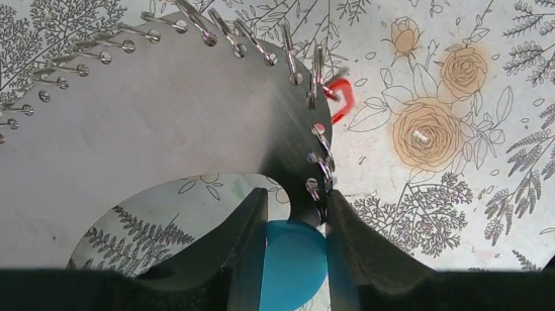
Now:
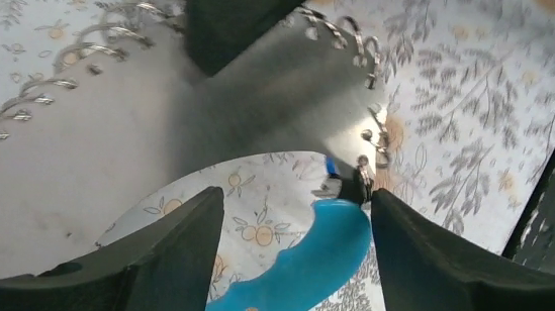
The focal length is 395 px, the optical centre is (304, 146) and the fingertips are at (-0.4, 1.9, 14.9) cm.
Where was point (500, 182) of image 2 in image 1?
out of view
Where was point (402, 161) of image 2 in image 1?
[480, 109]
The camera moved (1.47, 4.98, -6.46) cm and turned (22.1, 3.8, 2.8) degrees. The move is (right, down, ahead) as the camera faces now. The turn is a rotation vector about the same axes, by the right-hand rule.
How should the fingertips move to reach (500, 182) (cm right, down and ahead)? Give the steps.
Match in image 1: out of view, so can't triangulate
Estimated depth ≈ 28.8 cm
Right of the camera = (x - centre x) · depth / focal length = (500 - 304) · 28.8 / 395 = 14.3 cm
Down from the camera = (y - centre y) · depth / focal length = (182 - 146) · 28.8 / 395 = 2.6 cm
Offset = (right, down, depth) - fingertips = (14.3, 2.6, 28.8) - (-0.4, 1.9, 14.9) = (14.7, 0.7, 13.9) cm
Is that point where the fingertips would close? no
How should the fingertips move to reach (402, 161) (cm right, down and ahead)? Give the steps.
Match in image 1: (480, 109)
Lens distortion: small
Corrected for the turn = (480, 109) rotated by (-22.1, -3.8, -2.8) degrees = (456, 256)
Parallax in y = 256 - 161 = 95 px
Pixels from centre = 256 - 146 = 110 px
Depth = (focal length · move down - pixels from centre · move ahead) / parallax = (395 · 4.98 - 110 · (-6.46)) / 95 = (1967.1 - (-710.6)) / 95 = 2677.7 / 95 = 28.2 cm
Right of the camera = (x - centre x) · depth / focal length = (402 - 304) · 28.2 / 395 = 7.0 cm
Down from the camera = (y - centre y) · depth / focal length = (161 - 146) · 28.2 / 395 = 1.1 cm
Offset = (right, down, depth) - fingertips = (7.0, 1.1, 28.2) - (-0.4, 1.9, 14.9) = (7.4, -0.8, 13.3) cm
Is that point where the fingertips would close? no
